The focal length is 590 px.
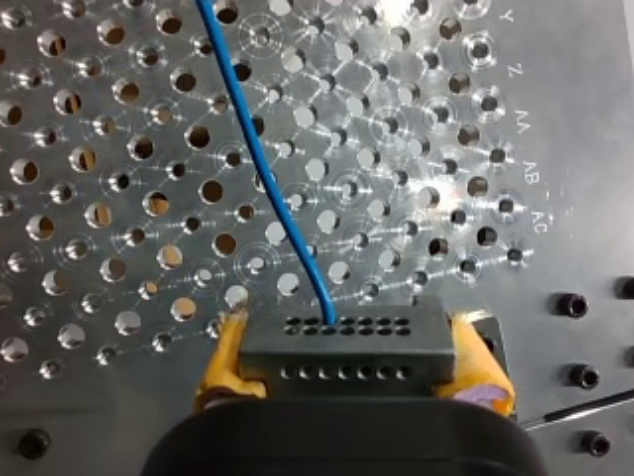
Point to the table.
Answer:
[36,199]

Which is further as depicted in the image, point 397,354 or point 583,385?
point 583,385

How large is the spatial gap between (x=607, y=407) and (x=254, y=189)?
17.2cm

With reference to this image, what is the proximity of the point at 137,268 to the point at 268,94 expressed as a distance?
0.261 ft

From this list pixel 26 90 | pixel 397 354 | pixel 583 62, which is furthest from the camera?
pixel 583 62

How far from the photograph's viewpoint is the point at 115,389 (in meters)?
0.221

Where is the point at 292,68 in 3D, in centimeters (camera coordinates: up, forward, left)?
(6.2, 21.9, 0.9)

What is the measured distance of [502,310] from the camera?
0.778 feet

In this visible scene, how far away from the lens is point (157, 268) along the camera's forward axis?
0.219 m

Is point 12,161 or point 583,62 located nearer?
point 12,161

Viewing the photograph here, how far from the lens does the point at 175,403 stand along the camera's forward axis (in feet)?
0.735

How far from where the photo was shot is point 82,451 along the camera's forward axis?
0.221 meters

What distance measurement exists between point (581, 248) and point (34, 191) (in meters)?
0.208

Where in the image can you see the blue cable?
[256,149]

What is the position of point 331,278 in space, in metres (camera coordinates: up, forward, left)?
(-0.016, 0.228, -0.006)

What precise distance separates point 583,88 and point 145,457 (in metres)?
0.220

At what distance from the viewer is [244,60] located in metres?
0.218

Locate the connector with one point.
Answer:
(347, 352)

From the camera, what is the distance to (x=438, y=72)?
8.91 inches

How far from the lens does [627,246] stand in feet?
0.792
